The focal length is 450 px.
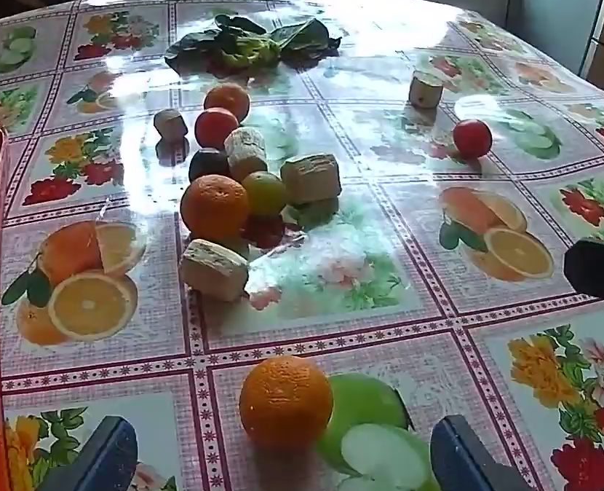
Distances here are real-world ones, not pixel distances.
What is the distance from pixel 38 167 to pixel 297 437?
280 millimetres

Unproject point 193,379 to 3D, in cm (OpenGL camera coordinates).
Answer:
(-4.6, -5.6, -17.9)

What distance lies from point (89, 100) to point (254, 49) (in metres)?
0.168

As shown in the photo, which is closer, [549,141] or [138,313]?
[138,313]

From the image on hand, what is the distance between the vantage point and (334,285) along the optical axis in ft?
0.744

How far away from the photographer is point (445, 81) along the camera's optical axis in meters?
0.452

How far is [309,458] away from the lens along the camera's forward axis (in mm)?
158

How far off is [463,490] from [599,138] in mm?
413

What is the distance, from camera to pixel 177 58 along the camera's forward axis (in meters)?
0.432

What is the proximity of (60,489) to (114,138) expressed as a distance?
0.993 ft

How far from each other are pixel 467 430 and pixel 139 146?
29.5 centimetres

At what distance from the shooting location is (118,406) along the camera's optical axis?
165 mm

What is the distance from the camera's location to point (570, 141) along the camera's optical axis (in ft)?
1.197

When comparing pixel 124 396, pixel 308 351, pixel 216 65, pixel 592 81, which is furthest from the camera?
pixel 592 81

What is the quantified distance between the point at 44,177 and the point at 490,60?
515 millimetres

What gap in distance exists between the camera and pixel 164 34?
46.2 centimetres

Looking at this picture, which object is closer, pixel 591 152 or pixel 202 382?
pixel 202 382

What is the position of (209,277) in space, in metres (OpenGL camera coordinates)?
(-0.042, -0.014, -0.202)

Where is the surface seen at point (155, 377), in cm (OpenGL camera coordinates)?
(-6.2, -5.5, -17.7)

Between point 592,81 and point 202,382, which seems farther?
point 592,81

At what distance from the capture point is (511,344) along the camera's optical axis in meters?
0.208

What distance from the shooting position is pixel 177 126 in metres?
0.314

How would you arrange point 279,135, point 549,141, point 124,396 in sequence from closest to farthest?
point 124,396
point 279,135
point 549,141
